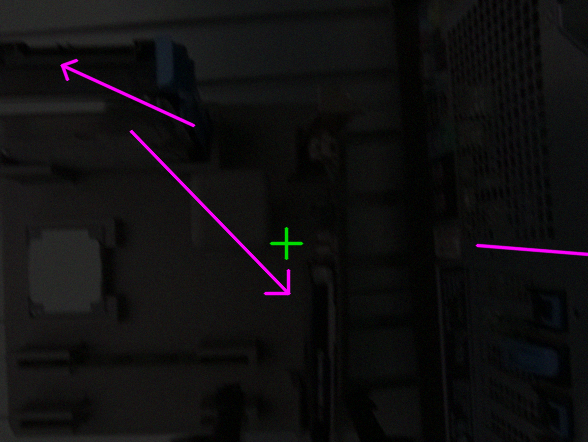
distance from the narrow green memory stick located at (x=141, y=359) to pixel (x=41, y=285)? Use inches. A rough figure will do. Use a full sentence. The vector from the narrow green memory stick located at (x=141, y=359) to pixel (x=41, y=285) has a length of 3 inches.
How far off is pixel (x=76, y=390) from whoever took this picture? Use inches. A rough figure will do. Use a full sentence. The estimated depth of pixel (x=76, y=390) from the camera is 12 inches.
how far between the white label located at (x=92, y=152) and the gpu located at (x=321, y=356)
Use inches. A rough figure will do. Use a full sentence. A string stretched from the white label located at (x=92, y=152) to the gpu located at (x=321, y=356) would measure 6 inches.
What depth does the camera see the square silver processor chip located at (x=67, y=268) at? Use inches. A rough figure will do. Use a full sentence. The square silver processor chip located at (x=67, y=268) sits 12 inches from the camera.
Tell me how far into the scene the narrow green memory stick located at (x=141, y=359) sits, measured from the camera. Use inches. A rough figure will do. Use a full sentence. The picture puts the narrow green memory stick located at (x=141, y=359) at a depth of 12 inches.
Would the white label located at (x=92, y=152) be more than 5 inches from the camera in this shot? Yes
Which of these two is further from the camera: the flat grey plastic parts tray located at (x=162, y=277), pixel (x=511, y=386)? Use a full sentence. Seen from the camera, of the flat grey plastic parts tray located at (x=162, y=277) and pixel (x=511, y=386) the further one is the flat grey plastic parts tray located at (x=162, y=277).
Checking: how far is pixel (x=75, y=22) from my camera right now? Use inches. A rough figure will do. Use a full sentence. The range from the camera to pixel (x=75, y=22) is 13 inches.
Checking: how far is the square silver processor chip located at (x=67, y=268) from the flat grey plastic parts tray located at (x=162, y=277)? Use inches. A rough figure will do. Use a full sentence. Going straight from the square silver processor chip located at (x=67, y=268) to the flat grey plastic parts tray located at (x=162, y=277) covers 2 inches.
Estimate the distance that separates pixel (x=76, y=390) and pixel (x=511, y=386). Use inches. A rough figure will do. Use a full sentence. Pixel (x=76, y=390) and pixel (x=511, y=386) are 10 inches apart.
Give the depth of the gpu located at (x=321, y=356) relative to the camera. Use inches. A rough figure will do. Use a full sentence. In camera coordinates, the gpu located at (x=321, y=356) has a depth of 10 inches.
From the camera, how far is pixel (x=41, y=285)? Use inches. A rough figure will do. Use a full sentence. The camera's distance to pixel (x=41, y=285) comes out to 12 inches.
